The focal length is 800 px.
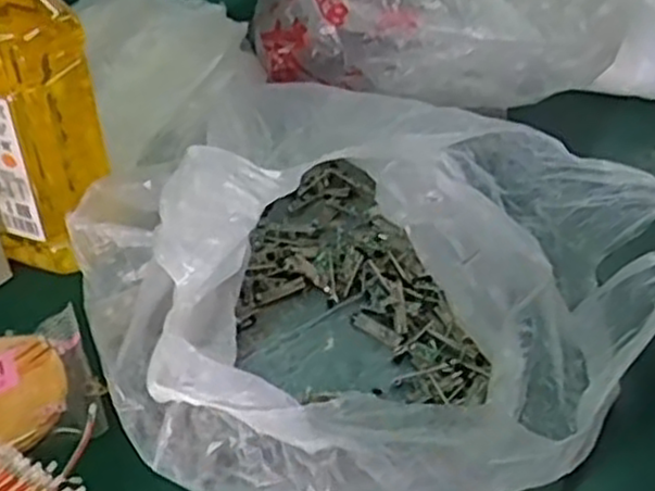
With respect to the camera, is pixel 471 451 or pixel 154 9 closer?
pixel 471 451

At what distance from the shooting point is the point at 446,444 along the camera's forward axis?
1.242 ft

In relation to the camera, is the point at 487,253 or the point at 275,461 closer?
the point at 275,461

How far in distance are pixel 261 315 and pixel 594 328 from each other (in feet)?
0.651

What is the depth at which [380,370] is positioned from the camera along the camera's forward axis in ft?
1.528

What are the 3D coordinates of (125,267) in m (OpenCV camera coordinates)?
(-0.125, 0.014, 0.492)

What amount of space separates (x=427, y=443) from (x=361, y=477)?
3.6 centimetres

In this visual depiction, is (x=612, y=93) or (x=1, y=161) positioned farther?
(x=612, y=93)

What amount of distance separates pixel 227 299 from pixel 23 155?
0.149 metres

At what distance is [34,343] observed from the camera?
0.459 metres

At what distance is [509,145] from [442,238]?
0.082 m

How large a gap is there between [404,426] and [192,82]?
0.328 m

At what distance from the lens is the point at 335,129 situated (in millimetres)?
492

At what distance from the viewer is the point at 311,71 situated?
2.071 ft

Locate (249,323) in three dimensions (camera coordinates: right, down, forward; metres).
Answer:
(-0.048, 0.048, 0.490)

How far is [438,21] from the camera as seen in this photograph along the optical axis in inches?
22.26

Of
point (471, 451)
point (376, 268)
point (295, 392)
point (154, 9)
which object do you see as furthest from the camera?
point (154, 9)

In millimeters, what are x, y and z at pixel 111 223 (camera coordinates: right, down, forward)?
(-137, -14, 504)

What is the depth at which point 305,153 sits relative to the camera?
0.458 metres

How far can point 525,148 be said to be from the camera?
516 millimetres

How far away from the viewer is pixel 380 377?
1.516 ft

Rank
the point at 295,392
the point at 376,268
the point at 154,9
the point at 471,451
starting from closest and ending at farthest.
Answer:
the point at 471,451 < the point at 295,392 < the point at 376,268 < the point at 154,9

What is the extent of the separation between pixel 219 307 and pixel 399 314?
0.116 meters
